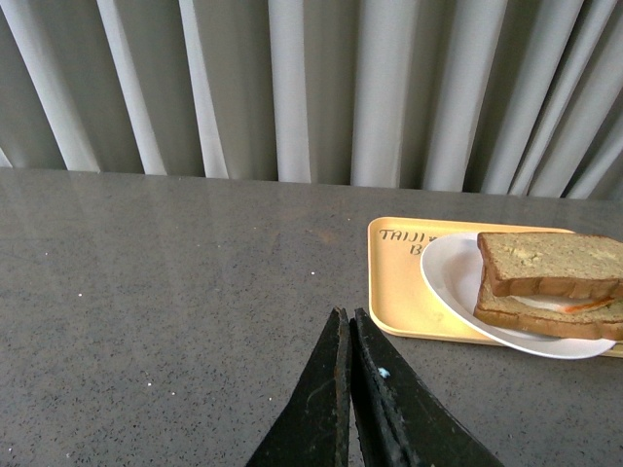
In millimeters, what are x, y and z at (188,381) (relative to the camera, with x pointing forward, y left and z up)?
(351, 112, -130)

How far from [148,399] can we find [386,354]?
32.2 centimetres

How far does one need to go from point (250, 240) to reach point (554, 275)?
36.3cm

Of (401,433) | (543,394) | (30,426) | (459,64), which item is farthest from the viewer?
(459,64)

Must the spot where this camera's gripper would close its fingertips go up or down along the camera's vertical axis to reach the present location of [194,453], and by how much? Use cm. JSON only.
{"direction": "down", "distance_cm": 14.4}

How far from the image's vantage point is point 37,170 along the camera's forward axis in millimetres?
740

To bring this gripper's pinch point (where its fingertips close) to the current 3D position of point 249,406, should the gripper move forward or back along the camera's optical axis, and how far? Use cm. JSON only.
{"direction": "forward", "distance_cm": 22.9}

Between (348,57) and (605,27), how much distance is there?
1.107 feet

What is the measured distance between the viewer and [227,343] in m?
0.39

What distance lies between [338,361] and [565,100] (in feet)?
2.08

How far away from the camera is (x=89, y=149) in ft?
2.29

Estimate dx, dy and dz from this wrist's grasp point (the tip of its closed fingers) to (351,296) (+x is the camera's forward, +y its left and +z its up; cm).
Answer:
(34.9, -3.8, -4.5)

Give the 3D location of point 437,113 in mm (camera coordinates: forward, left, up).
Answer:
(614, -200, 199)

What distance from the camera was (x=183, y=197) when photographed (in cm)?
65.5

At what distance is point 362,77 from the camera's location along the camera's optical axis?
1.922 ft

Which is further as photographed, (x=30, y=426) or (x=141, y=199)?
(x=141, y=199)

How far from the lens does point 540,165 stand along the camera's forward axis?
63.6cm

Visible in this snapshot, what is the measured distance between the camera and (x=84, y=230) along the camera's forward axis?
567 mm

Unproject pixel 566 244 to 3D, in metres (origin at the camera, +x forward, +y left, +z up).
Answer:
(0.403, -0.266, -0.006)

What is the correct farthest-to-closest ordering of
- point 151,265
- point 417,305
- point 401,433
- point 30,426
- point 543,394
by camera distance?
point 151,265 > point 417,305 > point 543,394 > point 30,426 > point 401,433

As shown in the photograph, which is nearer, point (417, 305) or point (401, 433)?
point (401, 433)

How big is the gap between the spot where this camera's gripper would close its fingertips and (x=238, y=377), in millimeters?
284

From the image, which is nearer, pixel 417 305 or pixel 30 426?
pixel 30 426

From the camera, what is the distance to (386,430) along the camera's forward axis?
0.07 m

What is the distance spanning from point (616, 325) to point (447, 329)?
0.14 metres

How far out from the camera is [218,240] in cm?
54.4

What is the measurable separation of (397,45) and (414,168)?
0.711 feet
